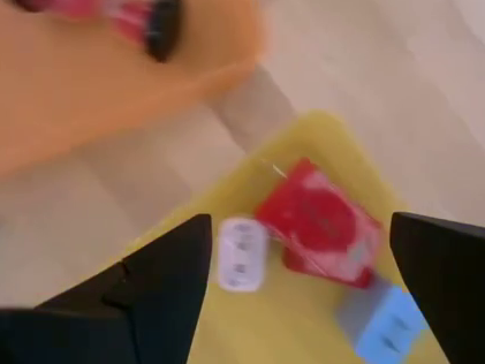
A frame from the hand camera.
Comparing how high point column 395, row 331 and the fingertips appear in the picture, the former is lower.
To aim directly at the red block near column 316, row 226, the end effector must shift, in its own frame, down.
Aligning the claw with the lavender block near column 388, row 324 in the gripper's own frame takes 5.6 cm to the right and 10.1 cm down.
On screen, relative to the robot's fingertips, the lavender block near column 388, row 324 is lower.
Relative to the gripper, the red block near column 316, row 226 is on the right.
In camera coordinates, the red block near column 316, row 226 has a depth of 21.4 cm.
